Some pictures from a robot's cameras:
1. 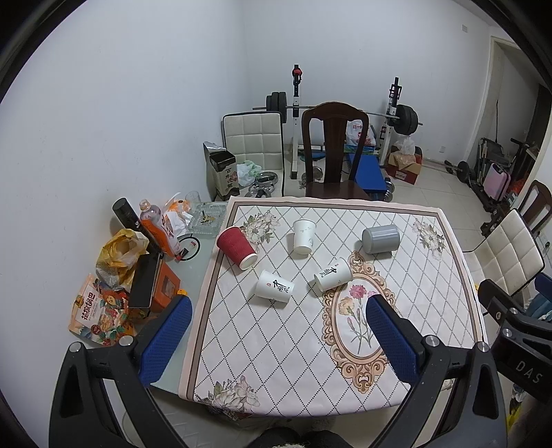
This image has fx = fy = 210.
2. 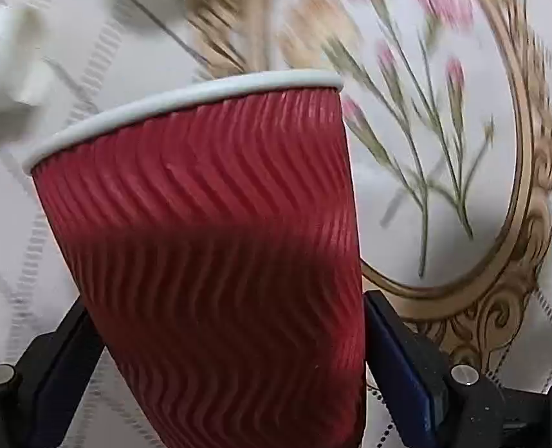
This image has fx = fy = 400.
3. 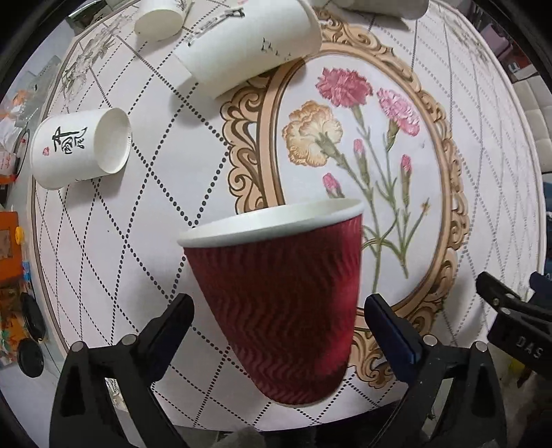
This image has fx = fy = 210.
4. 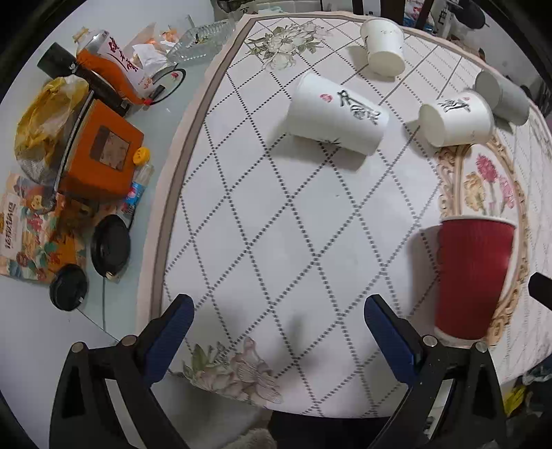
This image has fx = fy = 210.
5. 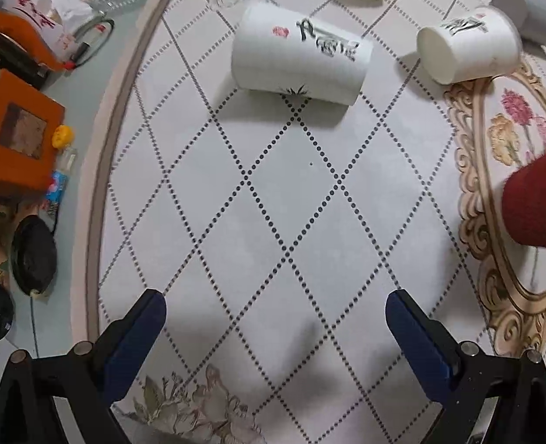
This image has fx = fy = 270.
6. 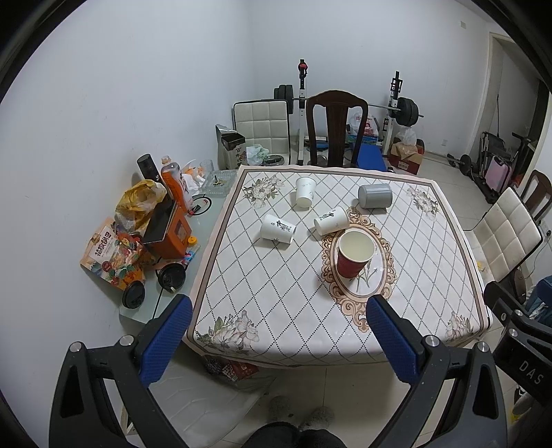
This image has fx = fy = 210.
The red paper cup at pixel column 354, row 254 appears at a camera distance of 44 cm.
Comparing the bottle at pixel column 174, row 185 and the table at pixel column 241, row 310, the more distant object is the bottle.
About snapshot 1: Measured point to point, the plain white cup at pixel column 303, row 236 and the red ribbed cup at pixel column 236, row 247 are 19 cm apart.
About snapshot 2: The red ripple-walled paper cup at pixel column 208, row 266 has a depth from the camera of 7 cm.
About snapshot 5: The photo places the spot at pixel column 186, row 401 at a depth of 18 cm.
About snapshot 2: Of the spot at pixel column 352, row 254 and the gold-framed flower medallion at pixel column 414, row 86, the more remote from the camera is the gold-framed flower medallion at pixel column 414, row 86.
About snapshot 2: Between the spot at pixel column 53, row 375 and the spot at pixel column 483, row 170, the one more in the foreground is the spot at pixel column 53, row 375.
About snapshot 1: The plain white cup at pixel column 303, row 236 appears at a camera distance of 59 cm.
